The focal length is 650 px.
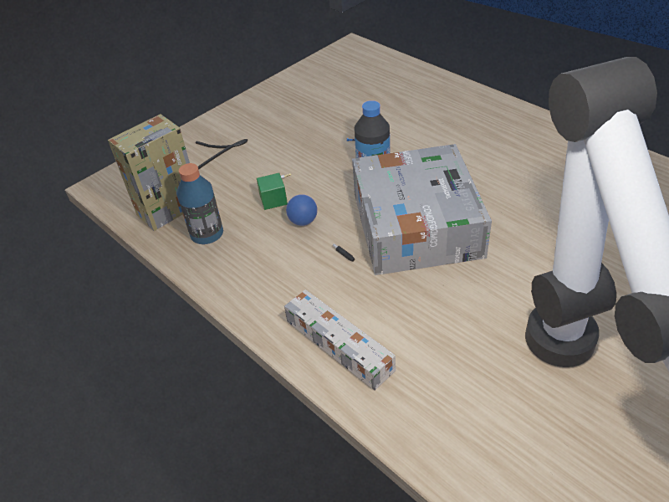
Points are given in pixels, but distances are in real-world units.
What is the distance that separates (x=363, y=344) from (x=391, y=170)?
325 mm

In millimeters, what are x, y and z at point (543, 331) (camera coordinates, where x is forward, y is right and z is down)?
(870, 279, 108)

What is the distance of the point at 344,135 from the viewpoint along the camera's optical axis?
4.208 ft

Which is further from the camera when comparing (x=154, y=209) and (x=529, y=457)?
(x=154, y=209)

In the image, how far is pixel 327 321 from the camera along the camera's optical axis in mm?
906

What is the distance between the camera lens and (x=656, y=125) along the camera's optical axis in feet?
8.118

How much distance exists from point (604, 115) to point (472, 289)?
1.294 ft

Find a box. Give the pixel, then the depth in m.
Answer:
(420, 209), 0.992 m

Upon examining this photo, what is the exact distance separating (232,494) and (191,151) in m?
0.829

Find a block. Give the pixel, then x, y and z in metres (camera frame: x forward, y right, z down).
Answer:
(272, 191), at (1.116, -0.107, -0.103)

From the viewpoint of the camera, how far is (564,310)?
790mm

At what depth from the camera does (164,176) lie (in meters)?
1.079

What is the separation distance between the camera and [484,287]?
38.53 inches

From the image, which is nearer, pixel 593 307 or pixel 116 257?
pixel 593 307

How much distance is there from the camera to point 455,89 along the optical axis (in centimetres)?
137.4

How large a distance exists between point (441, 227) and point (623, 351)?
0.987 feet

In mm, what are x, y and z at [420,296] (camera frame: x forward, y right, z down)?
(975, 129, 68)

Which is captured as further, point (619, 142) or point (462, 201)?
point (462, 201)

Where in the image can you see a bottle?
(198, 206)

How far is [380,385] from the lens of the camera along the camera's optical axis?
2.848 feet

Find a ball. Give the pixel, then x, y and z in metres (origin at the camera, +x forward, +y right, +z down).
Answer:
(301, 210), at (1.068, -0.054, -0.067)
